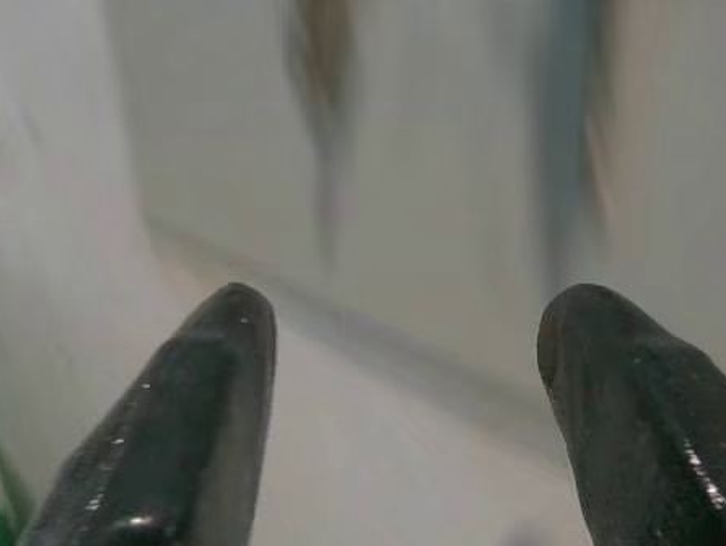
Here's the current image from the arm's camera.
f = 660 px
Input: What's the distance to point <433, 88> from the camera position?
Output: 5.5 in
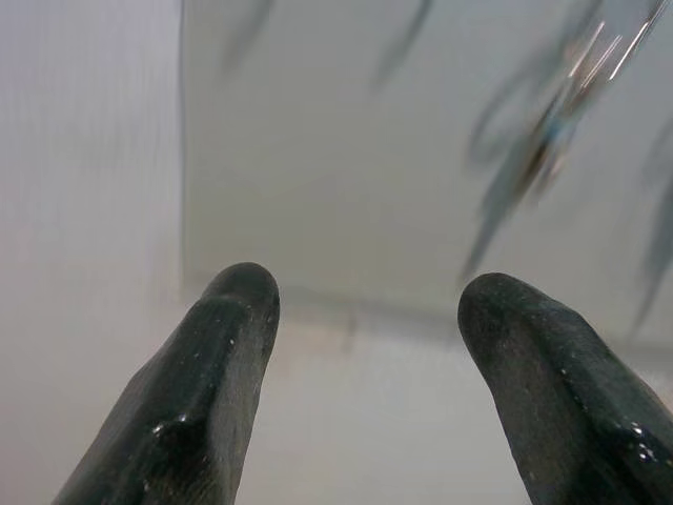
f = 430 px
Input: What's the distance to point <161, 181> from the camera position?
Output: 8.4 in
